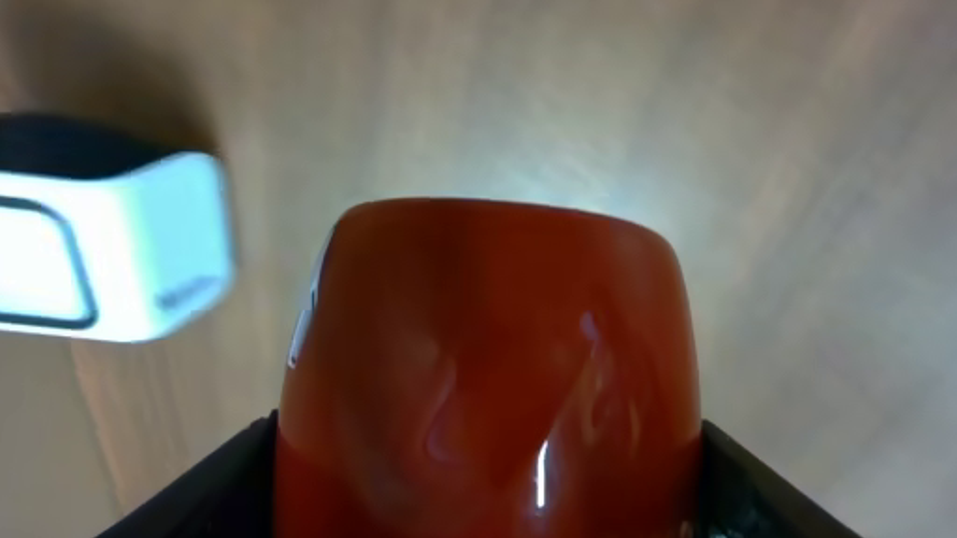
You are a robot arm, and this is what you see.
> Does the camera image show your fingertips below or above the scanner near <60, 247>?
below
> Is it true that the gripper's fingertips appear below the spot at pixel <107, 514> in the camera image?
no
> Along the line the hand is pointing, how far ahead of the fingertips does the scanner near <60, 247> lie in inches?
6.0 in
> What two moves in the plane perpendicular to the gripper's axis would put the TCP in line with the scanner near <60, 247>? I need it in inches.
7.0 in left, 1.6 in down
